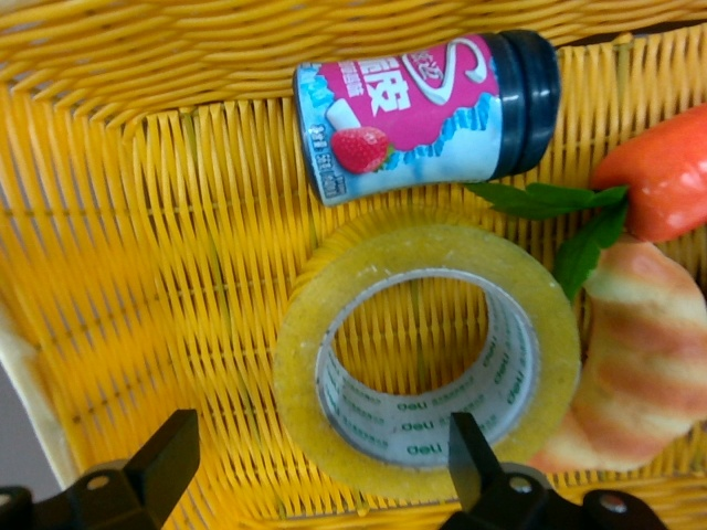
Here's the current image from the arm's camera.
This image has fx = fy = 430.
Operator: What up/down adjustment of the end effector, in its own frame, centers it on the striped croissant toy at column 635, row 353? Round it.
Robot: up by 2 centimeters
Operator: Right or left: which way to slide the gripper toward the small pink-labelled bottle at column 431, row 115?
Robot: right
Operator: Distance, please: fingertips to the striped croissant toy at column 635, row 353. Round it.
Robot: approx. 13 centimeters
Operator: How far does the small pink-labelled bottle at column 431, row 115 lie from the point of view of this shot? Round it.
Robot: approx. 13 centimeters
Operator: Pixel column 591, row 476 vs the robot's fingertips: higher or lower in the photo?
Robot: lower
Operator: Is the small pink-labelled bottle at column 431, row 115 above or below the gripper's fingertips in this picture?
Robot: above
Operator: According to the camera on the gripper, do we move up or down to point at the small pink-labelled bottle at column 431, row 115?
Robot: up
